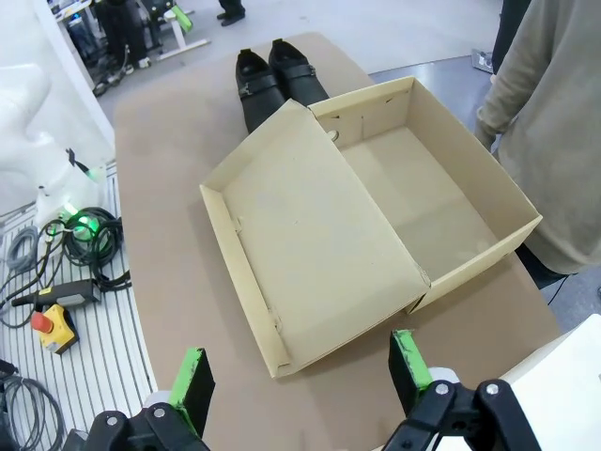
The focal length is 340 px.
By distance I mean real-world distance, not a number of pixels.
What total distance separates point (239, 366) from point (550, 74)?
2.133 feet

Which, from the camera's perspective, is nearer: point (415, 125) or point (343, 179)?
point (343, 179)

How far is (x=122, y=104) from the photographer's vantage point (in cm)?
76.4

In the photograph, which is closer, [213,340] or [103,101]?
[213,340]

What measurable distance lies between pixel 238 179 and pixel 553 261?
63.1 centimetres

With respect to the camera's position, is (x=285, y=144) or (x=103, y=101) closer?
(x=285, y=144)

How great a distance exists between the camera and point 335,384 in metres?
0.417

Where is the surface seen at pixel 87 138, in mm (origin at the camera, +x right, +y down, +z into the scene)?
(-1239, -548, 1650)

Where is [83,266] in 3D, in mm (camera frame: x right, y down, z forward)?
(-511, 78, 681)

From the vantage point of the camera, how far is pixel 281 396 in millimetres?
414

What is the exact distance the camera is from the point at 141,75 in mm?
2456

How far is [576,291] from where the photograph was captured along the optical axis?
1.249 meters

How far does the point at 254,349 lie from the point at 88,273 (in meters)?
0.482

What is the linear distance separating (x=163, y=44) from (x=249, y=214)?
3.037m

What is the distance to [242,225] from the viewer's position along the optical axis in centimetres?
53.2

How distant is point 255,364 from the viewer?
439 millimetres

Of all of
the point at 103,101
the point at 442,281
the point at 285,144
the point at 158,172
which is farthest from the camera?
the point at 103,101

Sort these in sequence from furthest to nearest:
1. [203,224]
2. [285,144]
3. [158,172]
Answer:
1. [158,172]
2. [203,224]
3. [285,144]

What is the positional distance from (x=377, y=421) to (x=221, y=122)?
62.2cm

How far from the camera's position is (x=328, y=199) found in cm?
44.3

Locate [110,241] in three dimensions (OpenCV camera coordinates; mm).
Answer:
(-448, 21, 711)

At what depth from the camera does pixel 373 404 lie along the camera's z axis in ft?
1.309

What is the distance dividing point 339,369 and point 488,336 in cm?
22.3
